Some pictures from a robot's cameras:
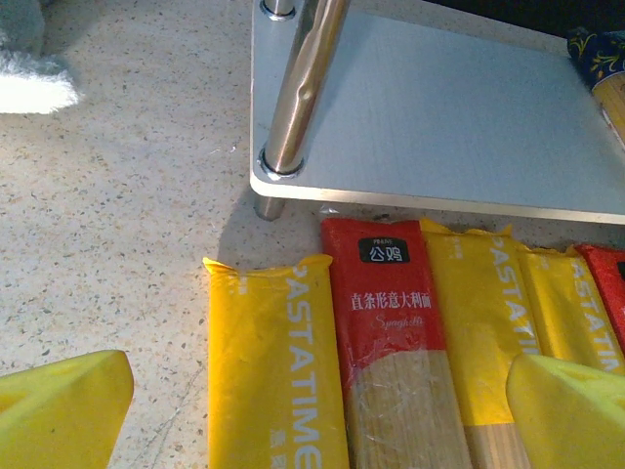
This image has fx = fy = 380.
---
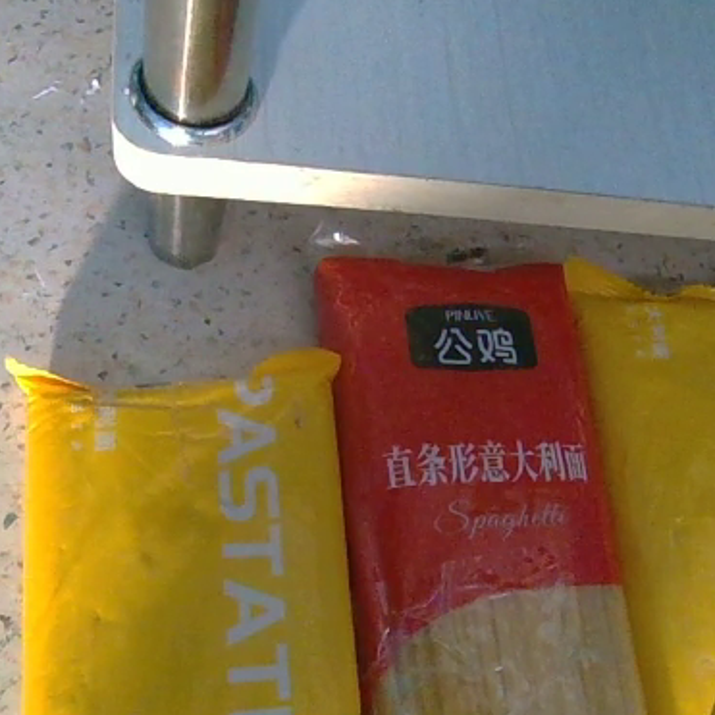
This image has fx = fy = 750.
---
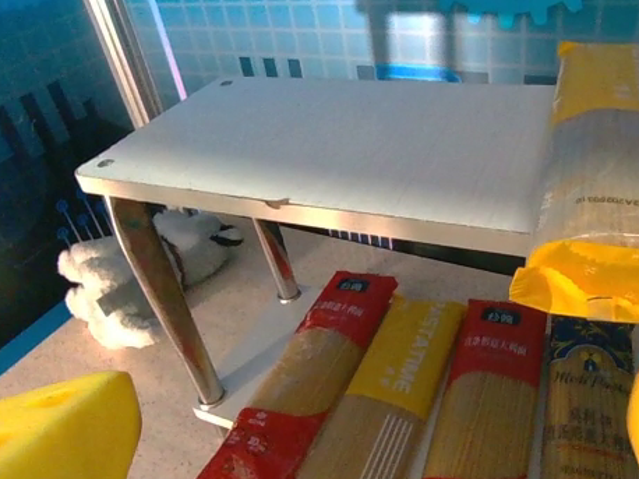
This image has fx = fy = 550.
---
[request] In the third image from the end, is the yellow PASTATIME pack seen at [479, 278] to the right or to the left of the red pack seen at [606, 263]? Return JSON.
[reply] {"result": "left"}
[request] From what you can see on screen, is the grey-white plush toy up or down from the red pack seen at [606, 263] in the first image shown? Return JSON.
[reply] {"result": "up"}
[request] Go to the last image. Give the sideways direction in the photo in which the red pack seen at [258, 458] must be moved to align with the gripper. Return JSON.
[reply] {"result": "right"}
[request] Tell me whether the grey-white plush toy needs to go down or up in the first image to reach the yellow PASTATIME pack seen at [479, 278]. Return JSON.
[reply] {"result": "down"}
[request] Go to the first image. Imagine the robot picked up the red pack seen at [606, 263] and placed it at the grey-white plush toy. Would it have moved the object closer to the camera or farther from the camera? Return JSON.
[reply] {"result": "closer"}
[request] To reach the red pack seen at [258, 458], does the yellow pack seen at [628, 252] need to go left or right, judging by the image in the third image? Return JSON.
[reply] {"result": "left"}
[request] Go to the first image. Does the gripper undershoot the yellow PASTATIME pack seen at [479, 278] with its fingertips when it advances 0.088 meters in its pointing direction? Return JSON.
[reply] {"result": true}
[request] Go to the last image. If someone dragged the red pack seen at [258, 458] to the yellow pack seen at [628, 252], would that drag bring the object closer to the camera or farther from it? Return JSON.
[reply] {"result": "closer"}
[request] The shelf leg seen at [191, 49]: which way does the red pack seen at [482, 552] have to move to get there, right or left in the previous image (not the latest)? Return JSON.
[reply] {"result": "left"}
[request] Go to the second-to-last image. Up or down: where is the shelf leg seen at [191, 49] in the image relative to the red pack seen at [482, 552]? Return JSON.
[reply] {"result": "up"}
